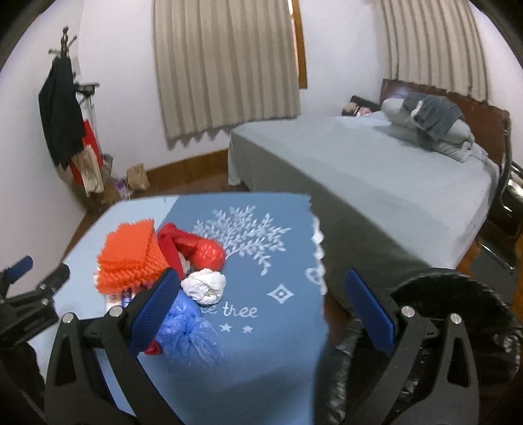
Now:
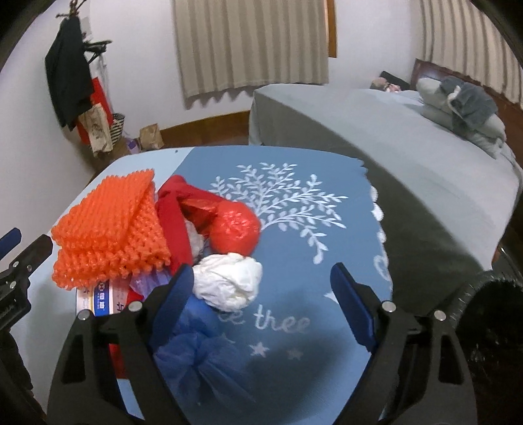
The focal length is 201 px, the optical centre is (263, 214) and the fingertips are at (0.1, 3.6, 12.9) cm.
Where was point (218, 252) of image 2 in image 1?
[199, 270]
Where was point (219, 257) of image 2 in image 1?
[198, 271]
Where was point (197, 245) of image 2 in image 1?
[186, 267]
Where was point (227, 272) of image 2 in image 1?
[203, 278]
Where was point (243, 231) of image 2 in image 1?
[213, 257]
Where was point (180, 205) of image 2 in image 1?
[174, 243]
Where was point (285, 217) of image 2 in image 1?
[244, 247]
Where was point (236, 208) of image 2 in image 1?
[209, 243]
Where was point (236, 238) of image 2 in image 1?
[209, 261]
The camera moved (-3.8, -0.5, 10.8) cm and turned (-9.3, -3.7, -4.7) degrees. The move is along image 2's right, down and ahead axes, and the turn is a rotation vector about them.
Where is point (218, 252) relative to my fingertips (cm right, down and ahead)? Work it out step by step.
Same point in image 1: (199, 270)
Lens distortion: too large to triangulate
Depth ≈ 17.1 cm
Right of the camera = (x - centre x) · depth / focal length = (218 - 263) · 17.1 / 201 = -3.8 cm
Down from the camera = (y - centre y) · depth / focal length = (252 - 214) · 17.1 / 201 = 3.2 cm
Offset = (right, down, depth) - fingertips = (-3.8, 3.2, 17.1) - (0.1, 3.6, 12.9) = (-3.9, -0.4, 4.2) cm
If I closed now, would that point be between the fingertips? no
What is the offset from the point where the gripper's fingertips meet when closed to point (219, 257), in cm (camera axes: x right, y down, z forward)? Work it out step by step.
Same point in image 1: (198, 271)
Lens distortion: too large to triangulate
Depth ≈ 14.0 cm
Right of the camera ≈ -3.2 cm
Down from the camera ≈ 3.1 cm
Offset = (right, down, depth) - fingertips = (-3.2, 3.1, 14.0) - (0.1, 3.6, 12.9) = (-3.3, -0.5, 1.1) cm
If I closed now, would that point be between the fingertips? maybe
